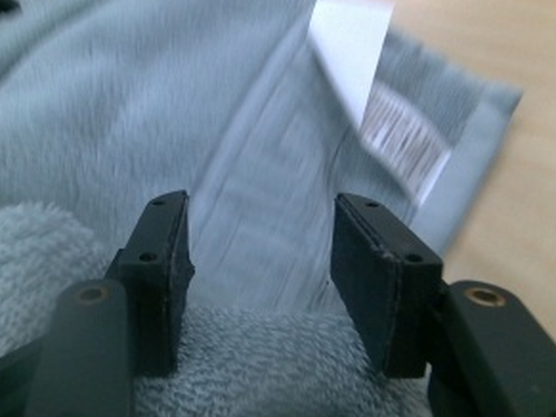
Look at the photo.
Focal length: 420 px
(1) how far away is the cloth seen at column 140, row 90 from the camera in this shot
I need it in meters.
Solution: approximately 0.202 m
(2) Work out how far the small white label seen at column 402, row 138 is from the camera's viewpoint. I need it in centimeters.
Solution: approximately 17.1 cm
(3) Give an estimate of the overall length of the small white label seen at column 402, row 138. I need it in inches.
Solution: approximately 1.7 in
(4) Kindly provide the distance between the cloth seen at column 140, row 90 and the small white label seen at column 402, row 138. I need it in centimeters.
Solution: approximately 12.2 cm
